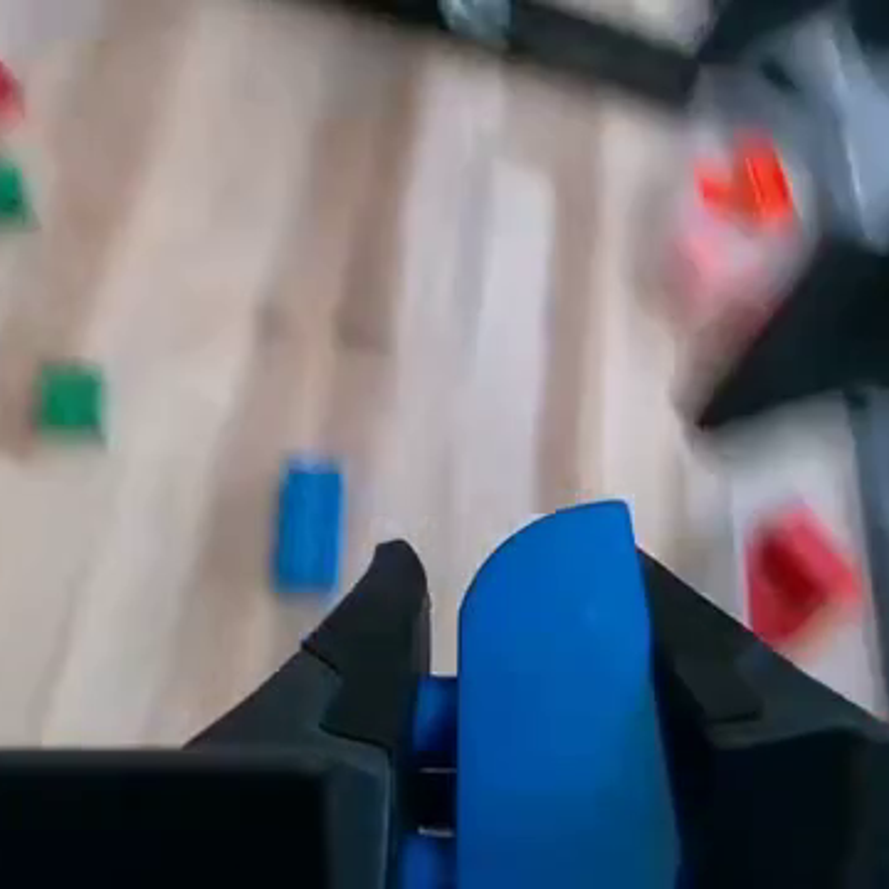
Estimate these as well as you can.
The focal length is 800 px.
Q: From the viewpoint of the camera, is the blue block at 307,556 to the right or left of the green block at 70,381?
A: right
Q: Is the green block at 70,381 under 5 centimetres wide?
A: Yes
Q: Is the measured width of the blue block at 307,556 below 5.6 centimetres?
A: Yes
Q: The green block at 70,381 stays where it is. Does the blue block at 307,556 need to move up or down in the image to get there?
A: up
